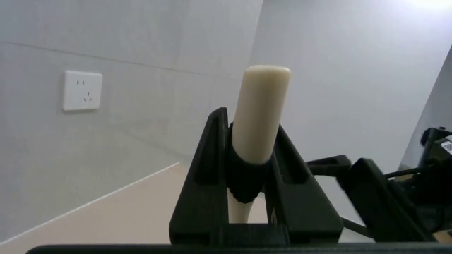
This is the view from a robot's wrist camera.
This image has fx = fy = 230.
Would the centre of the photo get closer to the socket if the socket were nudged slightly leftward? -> no
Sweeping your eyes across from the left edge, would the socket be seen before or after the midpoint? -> before
